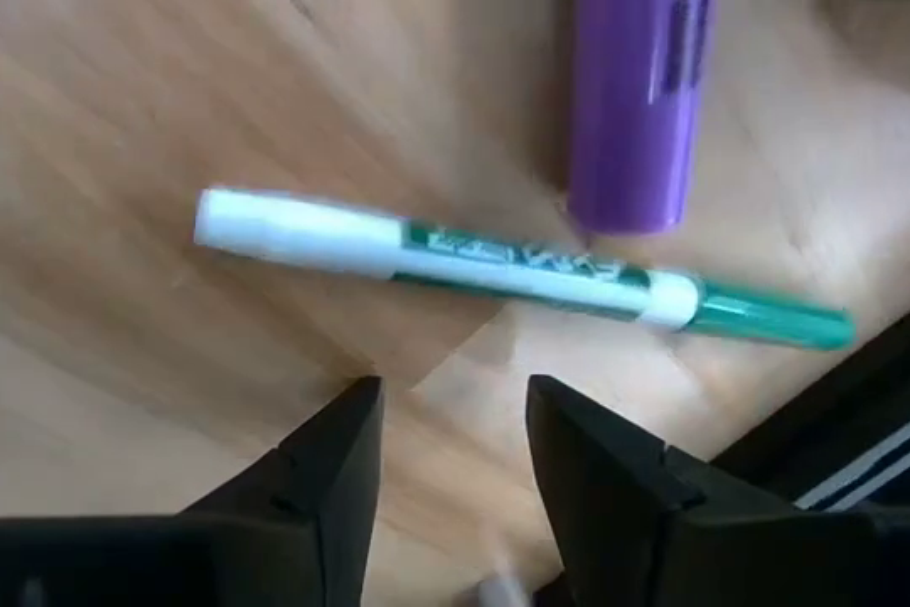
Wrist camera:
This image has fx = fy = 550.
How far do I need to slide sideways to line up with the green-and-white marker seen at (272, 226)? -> Left by 3.1 centimeters
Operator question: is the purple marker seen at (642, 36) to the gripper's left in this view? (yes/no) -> No
